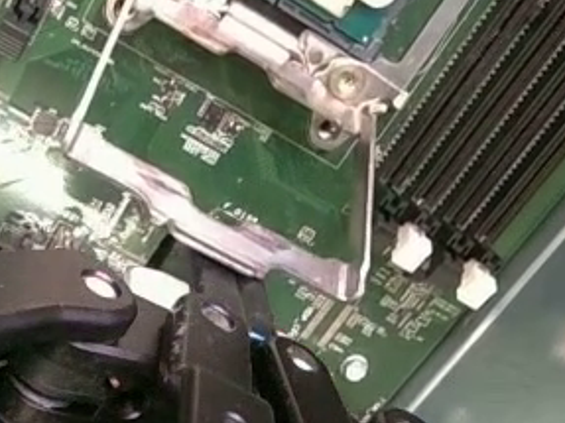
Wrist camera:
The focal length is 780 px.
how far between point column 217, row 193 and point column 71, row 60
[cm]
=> 4.9
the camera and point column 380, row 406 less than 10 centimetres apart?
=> No
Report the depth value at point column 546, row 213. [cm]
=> 21.6
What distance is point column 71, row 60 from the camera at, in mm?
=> 183
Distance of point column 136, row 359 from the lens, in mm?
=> 116
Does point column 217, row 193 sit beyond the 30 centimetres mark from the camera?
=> No
